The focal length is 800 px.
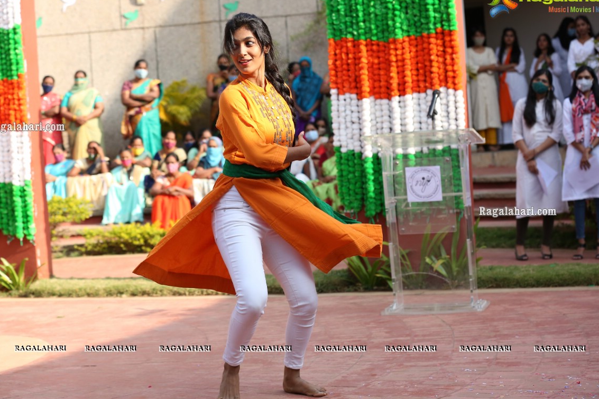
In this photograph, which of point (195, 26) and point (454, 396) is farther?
point (195, 26)

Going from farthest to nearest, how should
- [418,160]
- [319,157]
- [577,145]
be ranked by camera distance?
[319,157], [577,145], [418,160]

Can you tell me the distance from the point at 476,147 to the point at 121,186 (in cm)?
564

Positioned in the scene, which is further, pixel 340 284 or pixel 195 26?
pixel 195 26

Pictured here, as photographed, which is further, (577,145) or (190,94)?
(190,94)

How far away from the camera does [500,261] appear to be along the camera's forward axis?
27.6 feet

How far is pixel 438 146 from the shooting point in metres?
6.52

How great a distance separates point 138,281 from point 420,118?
324cm

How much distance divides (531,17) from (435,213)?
27.7 ft

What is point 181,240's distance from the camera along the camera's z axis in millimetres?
4164

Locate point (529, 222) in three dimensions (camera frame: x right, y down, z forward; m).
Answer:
(2.93, 0.29, 10.17)

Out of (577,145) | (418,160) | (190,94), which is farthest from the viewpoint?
(190,94)

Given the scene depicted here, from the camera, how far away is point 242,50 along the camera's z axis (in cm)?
394

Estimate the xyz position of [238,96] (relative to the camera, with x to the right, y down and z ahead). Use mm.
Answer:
(-298, -498, 3870)

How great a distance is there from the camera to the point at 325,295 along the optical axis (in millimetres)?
7173

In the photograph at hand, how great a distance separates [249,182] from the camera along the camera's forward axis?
398 centimetres

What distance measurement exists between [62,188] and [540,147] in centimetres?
773

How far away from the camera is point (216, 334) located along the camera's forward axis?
583cm

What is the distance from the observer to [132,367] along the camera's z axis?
5.00 metres

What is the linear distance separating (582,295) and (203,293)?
11.2 ft

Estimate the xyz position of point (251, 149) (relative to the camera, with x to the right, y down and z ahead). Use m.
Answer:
(-0.23, -0.24, 3.78)

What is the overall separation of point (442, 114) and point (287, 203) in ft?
11.6

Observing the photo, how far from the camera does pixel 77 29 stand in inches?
611
